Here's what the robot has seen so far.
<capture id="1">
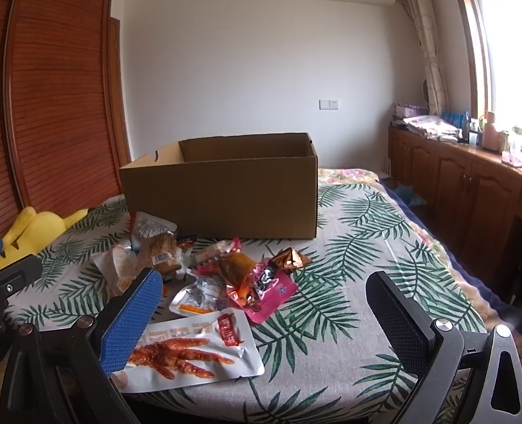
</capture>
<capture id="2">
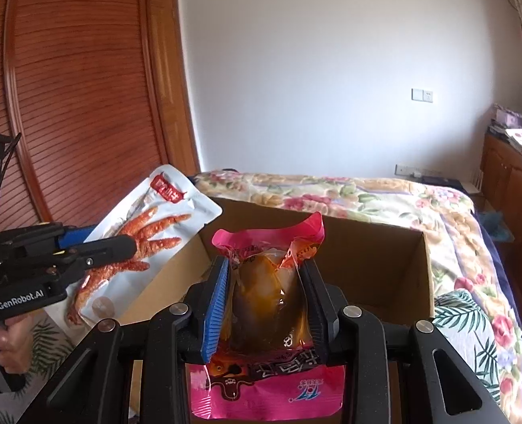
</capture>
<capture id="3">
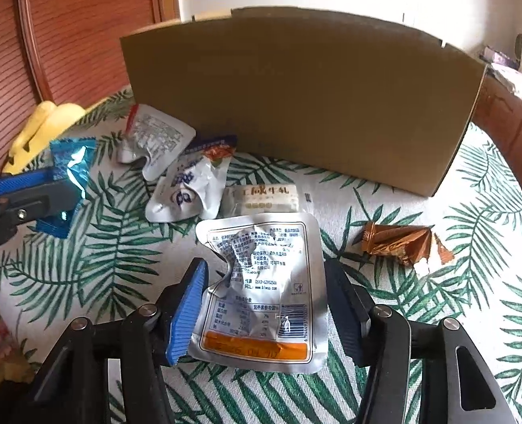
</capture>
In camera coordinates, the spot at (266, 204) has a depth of 0.5 feet.
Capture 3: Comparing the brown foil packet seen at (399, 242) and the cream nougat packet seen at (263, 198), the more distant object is the cream nougat packet.
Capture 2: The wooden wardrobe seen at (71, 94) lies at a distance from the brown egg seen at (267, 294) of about 3.2 feet.
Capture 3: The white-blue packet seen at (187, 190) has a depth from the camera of 0.5 feet.
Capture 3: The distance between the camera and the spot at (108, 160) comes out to 0.7 feet.
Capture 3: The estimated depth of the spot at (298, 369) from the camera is 0.3 feet.
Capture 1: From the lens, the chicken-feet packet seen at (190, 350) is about 0.6 feet away.
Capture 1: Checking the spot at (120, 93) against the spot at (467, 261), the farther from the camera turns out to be the spot at (120, 93).
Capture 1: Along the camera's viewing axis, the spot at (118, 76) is 5.9 feet out.
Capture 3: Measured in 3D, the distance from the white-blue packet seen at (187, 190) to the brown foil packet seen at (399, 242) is 0.5 feet.
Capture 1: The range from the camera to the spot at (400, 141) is 5.8 feet.
